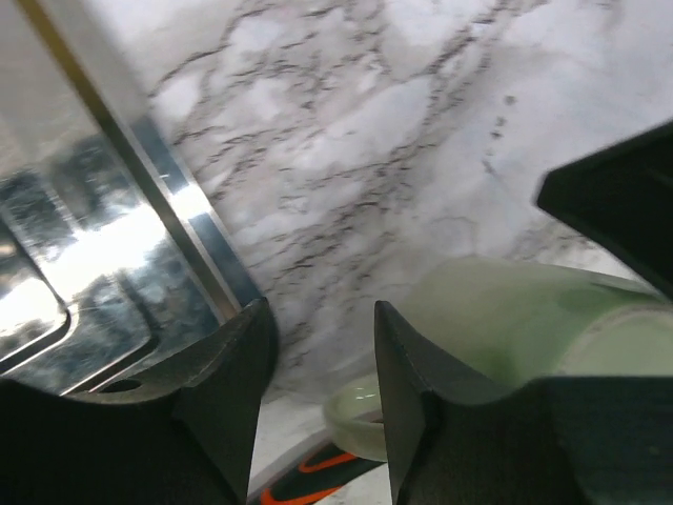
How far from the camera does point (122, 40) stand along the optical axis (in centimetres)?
15.6

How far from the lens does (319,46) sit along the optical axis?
0.582ft

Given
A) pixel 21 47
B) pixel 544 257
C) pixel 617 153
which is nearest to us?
pixel 617 153

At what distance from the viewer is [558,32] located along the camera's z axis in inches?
8.30

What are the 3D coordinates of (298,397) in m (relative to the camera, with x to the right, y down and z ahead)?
(-0.019, 0.063, 0.186)

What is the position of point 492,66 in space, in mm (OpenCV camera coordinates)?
(75, -94, 201)

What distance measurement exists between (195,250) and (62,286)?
51 millimetres

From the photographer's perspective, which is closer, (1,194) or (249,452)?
(249,452)

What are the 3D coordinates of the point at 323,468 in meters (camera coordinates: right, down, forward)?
(-0.007, 0.090, 0.174)

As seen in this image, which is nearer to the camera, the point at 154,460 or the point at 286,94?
the point at 154,460

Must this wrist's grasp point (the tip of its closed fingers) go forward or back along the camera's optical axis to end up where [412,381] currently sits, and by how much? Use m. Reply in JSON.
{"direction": "back", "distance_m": 0.071}

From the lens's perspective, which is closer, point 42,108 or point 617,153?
point 617,153

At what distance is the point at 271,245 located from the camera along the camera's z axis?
17.8 centimetres

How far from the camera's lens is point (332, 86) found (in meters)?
0.180

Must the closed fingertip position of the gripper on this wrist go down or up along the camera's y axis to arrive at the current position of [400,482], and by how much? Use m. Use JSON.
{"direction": "down", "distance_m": 0.030}

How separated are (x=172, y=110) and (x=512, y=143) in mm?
160

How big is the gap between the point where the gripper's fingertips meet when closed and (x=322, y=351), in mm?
45

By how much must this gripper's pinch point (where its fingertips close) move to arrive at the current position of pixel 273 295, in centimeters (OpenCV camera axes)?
(-2.2, -0.3, 3.1)

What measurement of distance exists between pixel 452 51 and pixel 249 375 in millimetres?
173

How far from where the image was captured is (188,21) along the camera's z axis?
0.162 meters

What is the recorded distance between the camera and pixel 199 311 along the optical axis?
170mm

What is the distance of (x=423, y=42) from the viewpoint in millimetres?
191

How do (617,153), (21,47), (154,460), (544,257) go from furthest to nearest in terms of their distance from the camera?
(544,257), (21,47), (617,153), (154,460)

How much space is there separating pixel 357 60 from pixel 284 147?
52 mm

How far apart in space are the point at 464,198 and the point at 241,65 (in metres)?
0.118

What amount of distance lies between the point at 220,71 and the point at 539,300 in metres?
0.151

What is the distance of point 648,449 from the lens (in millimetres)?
31
